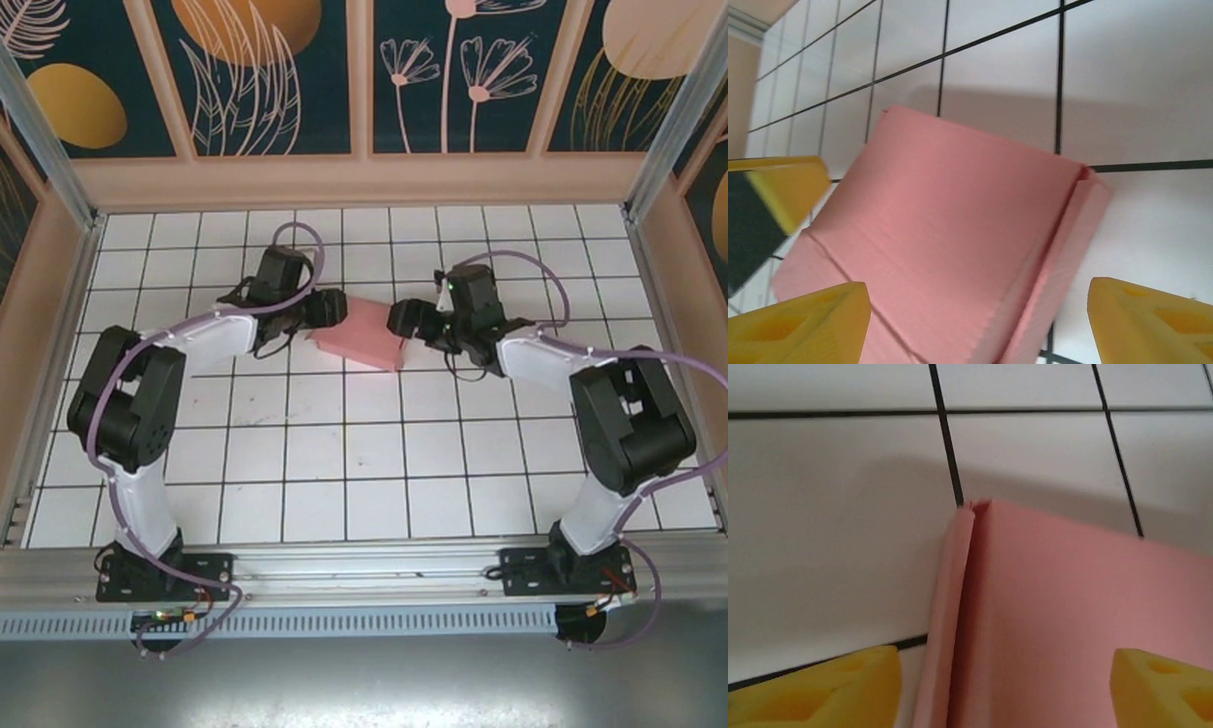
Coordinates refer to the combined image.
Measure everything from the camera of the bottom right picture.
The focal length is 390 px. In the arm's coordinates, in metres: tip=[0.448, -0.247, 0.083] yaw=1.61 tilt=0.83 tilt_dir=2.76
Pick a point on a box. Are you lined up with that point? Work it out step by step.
Box: pixel (1100, 621)
Where the gripper would land if lowered vertically: (935, 655)
Offset right in the image ~ 0.049 m
Offset up in the image ~ 0.012 m
Image right, in the arm's axes = (cos(yaw), sin(yaw)) = (cos(1.61), sin(1.61)) = (-0.039, 0.999)
Image up, in the arm's axes = (-sin(yaw), cos(yaw)) = (-0.999, -0.039)
Move = offset right * image right + offset up * image up = 0.049 * (-0.039, 0.999) + 0.012 * (-0.999, -0.039) = (-0.014, 0.048) m
Goal = tip + move = (0.448, -0.247) + (-0.014, 0.048) = (0.434, -0.199) m
Length of the move = sqrt((-0.014)**2 + 0.048**2) = 0.050 m
Lined up (within 0.02 m)? 0.050 >= 0.02, so no
